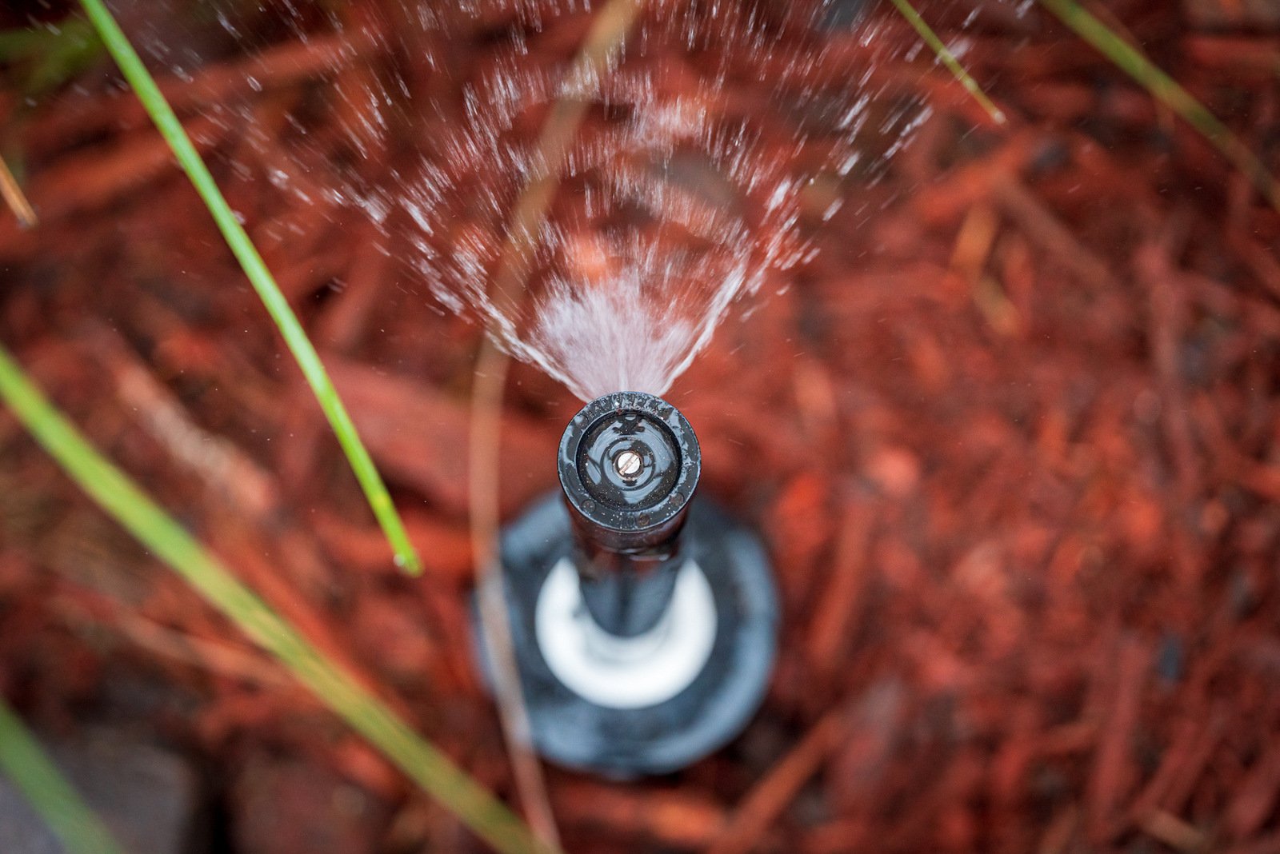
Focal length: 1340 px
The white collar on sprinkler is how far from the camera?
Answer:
25.3 centimetres
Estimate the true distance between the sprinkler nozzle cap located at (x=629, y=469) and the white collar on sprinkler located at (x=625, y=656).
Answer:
8.7 centimetres
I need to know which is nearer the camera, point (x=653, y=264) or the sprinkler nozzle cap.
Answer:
the sprinkler nozzle cap
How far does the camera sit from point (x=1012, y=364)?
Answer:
26.9 centimetres
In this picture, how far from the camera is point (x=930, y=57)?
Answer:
27.9 centimetres
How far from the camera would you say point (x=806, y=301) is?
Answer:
27.2 centimetres
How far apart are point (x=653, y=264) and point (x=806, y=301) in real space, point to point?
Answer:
3.2 centimetres
